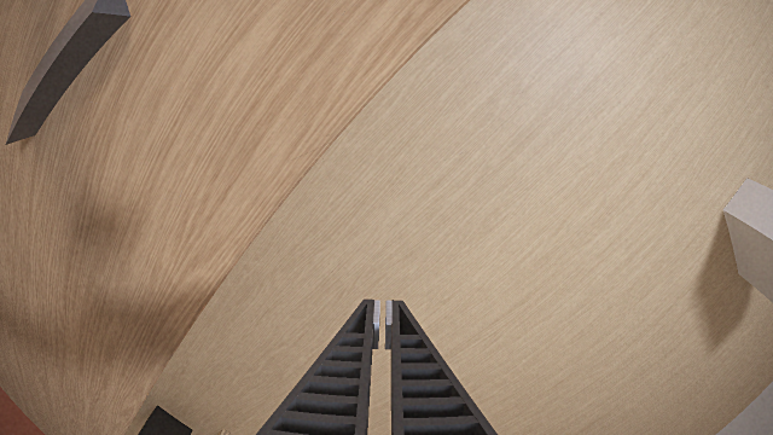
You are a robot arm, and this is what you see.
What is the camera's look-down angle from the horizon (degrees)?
roughly 68 deg

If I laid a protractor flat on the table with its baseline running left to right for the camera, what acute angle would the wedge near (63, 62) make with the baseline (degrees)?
roughly 23 deg

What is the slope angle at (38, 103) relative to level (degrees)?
roughly 90 deg

